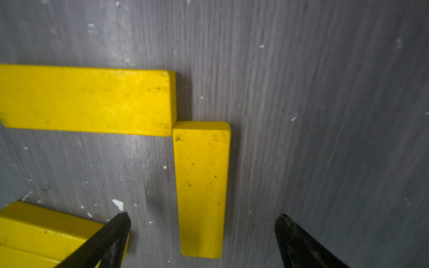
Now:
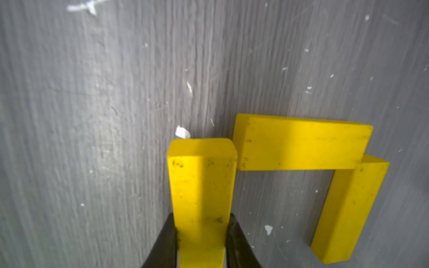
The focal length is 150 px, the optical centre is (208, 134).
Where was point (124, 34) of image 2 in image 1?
out of view
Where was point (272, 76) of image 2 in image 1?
[33, 14]
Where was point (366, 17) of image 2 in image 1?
out of view
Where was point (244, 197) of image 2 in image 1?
[70, 163]
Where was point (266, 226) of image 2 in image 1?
[114, 201]
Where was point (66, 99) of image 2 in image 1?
out of view
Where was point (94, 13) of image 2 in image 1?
out of view
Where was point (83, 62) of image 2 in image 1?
out of view
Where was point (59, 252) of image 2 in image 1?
out of view
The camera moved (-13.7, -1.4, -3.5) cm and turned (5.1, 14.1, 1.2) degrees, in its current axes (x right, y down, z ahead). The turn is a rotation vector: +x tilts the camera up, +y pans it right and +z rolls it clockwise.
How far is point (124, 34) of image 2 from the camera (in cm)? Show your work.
In image 1: out of view, so can't triangulate
Depth ≈ 7.0 cm
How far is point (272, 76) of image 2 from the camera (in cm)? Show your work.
In image 1: (33, 14)
Lens distortion: small, but non-square pixels can throw off triangulation
Depth ≈ 8.8 cm
